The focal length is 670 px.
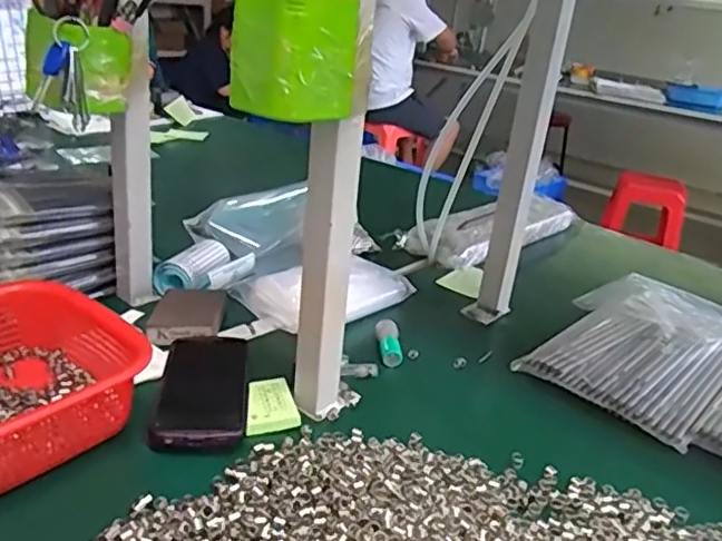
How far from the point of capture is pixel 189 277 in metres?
0.819

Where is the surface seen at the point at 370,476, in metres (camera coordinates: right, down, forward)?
(0.007, 0.161, 0.526)

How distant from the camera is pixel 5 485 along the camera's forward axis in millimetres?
490

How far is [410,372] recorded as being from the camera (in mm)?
724

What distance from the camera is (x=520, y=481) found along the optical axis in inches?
22.20

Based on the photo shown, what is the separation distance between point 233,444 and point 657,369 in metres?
0.465

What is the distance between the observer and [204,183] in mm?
1718

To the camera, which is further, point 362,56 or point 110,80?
point 110,80

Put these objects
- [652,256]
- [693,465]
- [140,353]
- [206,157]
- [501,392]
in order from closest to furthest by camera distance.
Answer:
[140,353], [693,465], [501,392], [652,256], [206,157]

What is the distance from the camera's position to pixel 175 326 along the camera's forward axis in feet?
2.370

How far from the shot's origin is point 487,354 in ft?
2.533

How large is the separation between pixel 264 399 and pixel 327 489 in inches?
5.40

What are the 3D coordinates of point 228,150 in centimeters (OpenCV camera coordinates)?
(-33.5, -30.4, 171.5)

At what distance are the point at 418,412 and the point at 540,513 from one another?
0.549 ft

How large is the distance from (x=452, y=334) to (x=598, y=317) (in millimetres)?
204

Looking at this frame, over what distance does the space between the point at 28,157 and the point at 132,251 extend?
0.196 m

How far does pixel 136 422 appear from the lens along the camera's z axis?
0.593 m

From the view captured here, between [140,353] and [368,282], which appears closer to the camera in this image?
[140,353]

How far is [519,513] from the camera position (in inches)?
20.60

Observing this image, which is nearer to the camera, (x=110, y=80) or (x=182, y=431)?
(x=182, y=431)

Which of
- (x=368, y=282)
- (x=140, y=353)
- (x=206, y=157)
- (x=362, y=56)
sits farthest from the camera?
(x=206, y=157)

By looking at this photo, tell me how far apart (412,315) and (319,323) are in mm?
264

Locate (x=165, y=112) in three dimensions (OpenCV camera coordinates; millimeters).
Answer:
(-541, -436, 1866)
